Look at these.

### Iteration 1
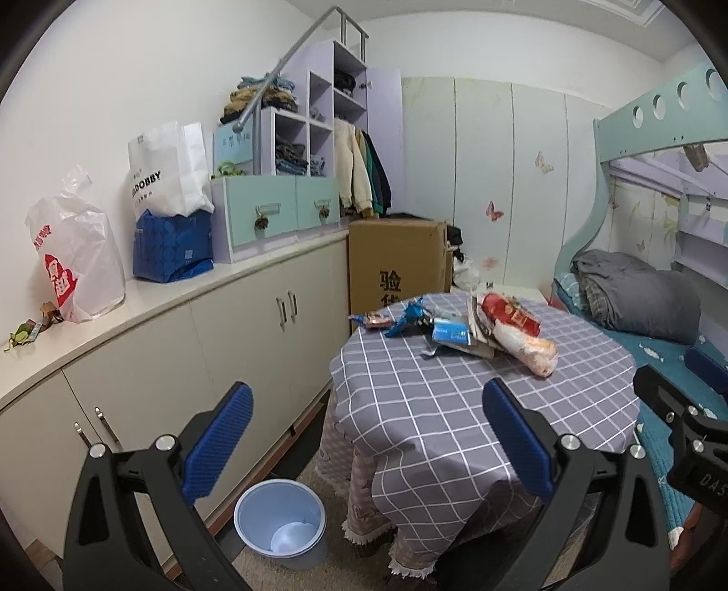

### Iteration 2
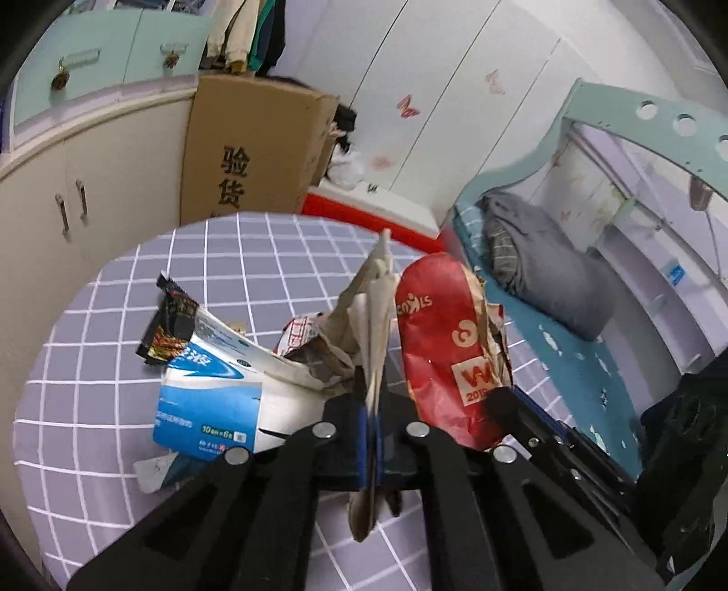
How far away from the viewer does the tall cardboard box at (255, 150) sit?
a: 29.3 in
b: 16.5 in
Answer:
a
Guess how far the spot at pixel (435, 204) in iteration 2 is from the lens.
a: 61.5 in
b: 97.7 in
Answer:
a
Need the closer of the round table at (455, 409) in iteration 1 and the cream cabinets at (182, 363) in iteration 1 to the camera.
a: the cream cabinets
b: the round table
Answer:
b
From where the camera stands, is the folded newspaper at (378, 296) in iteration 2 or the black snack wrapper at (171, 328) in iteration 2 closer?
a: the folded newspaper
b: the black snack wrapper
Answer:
a
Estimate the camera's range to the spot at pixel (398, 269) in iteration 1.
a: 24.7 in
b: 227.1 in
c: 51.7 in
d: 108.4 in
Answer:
c
